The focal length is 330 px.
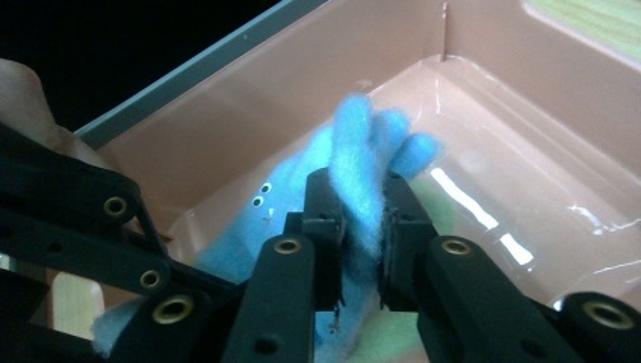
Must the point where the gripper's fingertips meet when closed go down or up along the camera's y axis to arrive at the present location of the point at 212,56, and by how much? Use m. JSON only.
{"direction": "up", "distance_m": 0.070}

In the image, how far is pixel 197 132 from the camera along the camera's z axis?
0.624ft

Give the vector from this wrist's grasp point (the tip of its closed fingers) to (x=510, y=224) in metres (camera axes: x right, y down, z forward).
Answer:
(0.090, 0.016, 0.057)

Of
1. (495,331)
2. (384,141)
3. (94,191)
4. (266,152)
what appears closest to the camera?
(495,331)

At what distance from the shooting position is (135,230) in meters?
0.09

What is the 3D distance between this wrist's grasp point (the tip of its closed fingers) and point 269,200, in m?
0.04

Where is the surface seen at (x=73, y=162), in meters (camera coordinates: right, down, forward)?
(-0.061, -0.005, 0.081)

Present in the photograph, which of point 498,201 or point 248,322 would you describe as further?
point 498,201

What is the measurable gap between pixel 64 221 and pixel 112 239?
0.01 m

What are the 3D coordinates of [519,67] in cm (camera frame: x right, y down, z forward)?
(11.6, -6.6, 18.9)

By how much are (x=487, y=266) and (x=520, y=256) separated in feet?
0.40

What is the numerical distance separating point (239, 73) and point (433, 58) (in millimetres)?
137

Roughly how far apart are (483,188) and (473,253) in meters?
0.13

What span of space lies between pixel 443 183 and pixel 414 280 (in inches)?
4.98

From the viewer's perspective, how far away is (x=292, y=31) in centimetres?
17.6

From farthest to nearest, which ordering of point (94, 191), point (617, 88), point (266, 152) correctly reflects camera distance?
1. point (266, 152)
2. point (617, 88)
3. point (94, 191)

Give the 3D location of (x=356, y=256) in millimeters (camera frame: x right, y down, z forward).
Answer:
(9, 20, 86)

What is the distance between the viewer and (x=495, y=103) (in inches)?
7.98

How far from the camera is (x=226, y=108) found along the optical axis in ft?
0.62

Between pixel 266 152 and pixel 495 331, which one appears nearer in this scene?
pixel 495 331

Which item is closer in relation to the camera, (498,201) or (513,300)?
(513,300)

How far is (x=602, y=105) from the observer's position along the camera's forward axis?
159 mm

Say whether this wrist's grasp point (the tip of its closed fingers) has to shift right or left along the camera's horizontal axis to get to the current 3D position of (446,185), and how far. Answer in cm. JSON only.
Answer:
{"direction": "right", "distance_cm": 6.4}

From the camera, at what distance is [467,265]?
0.209 feet

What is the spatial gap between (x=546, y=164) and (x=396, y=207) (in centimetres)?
14.2

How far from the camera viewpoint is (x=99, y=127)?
164 millimetres

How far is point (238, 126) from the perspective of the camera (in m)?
0.20
